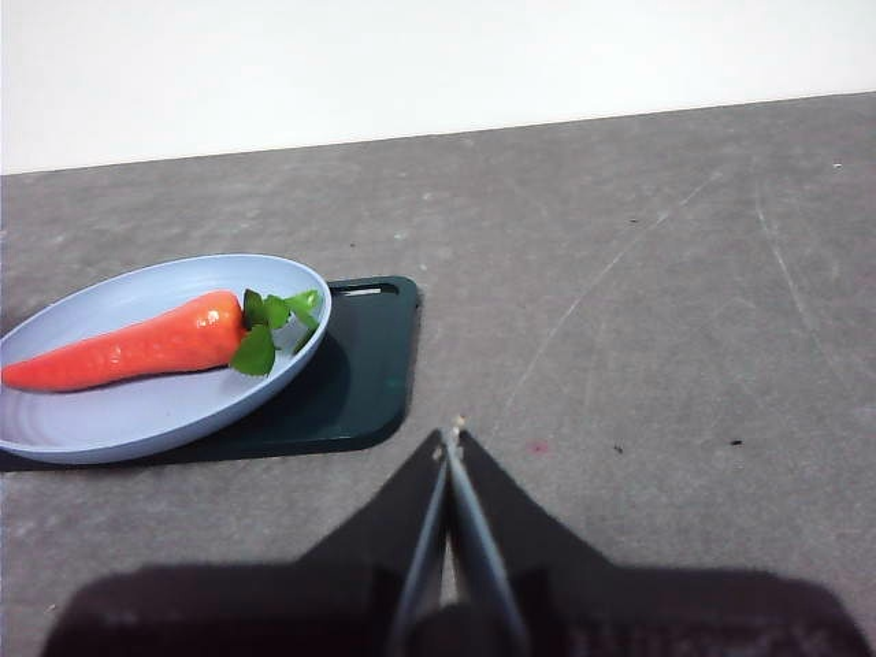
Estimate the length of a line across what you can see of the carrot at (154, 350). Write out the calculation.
Real size ~ 12.2 cm
Edge pixels: (44, 391), (242, 319)
Size in the image = sqrt((242 - 44)**2 + (391 - 319)**2) = 211 px
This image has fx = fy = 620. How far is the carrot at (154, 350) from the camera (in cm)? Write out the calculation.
Depth = focal length * real size / size in the image = 620 * 12.2 / 211 = 35.8 cm
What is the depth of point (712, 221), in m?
0.48
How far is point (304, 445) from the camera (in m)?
0.31
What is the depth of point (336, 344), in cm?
38.6
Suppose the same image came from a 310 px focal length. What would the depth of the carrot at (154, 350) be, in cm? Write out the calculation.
Depth = focal length * real size / size in the image = 310 * 12.2 / 211 = 17.9 cm
